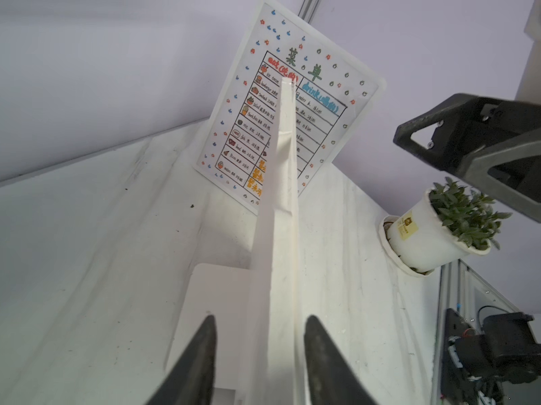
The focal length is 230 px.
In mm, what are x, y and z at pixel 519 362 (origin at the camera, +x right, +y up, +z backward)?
(401, -242, -377)

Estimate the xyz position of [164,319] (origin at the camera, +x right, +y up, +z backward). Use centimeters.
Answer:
(-14.6, -15.1, -31.2)

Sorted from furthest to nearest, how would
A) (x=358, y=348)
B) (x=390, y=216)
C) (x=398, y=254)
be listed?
(x=390, y=216) → (x=398, y=254) → (x=358, y=348)

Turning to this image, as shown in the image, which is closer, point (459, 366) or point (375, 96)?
point (375, 96)

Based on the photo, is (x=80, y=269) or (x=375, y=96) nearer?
(x=80, y=269)

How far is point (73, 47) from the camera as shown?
0.300 meters

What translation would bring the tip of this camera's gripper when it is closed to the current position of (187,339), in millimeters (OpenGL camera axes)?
(-111, -126, -215)

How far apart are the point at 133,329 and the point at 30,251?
0.165m

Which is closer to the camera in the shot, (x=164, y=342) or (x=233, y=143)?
(x=164, y=342)

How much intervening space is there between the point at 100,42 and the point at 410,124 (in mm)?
417

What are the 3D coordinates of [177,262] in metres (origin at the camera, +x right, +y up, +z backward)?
(-0.149, -0.089, -0.361)

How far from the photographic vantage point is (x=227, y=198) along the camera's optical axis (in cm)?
47.4

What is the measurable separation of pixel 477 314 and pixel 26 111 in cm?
100.0

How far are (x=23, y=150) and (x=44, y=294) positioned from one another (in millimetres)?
213

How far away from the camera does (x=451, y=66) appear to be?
0.529m

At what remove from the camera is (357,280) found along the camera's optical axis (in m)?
0.497

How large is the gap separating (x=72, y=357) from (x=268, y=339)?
31.1cm

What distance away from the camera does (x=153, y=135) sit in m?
0.490

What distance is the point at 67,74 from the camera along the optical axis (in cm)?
31.5

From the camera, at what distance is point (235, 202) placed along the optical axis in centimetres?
47.7

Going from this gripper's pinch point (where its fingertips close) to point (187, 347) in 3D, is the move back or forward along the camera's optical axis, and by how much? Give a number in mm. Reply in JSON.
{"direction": "back", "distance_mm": 20}

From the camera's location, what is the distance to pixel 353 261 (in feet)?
1.712

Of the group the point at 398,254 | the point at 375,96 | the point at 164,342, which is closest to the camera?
the point at 164,342

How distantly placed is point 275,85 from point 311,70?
6.1 centimetres

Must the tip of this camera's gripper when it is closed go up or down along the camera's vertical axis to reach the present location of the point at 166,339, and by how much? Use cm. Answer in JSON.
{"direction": "down", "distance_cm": 12.2}

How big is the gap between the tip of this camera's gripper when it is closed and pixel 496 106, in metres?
0.254

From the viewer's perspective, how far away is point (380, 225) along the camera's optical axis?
2.050 feet
